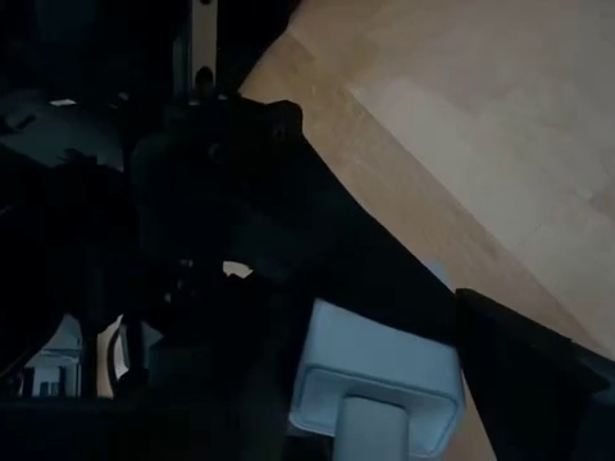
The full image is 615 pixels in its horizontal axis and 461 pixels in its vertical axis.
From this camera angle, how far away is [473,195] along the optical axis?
0.759 ft

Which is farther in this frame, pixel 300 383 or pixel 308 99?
pixel 308 99

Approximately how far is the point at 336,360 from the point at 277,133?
0.063 m

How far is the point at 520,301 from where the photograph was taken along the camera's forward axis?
0.196 m

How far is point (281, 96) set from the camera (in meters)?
0.413

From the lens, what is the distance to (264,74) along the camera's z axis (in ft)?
1.480

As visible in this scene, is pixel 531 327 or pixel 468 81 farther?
pixel 468 81

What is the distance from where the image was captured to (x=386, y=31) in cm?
33.1

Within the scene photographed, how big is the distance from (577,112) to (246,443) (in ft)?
0.738

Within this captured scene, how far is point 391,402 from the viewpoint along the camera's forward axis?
0.077 meters

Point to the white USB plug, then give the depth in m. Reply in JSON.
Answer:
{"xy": [374, 375], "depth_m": 0.077}

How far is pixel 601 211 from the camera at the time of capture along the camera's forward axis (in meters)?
0.182

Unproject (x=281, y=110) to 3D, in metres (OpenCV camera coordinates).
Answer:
(-0.007, -0.033, 0.116)

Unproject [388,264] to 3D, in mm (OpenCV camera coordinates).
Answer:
(19, 8, 94)

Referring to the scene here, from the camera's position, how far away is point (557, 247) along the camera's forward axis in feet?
0.627

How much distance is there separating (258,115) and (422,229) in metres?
0.165

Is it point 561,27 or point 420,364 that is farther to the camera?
point 561,27

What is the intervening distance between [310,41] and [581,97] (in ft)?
0.892
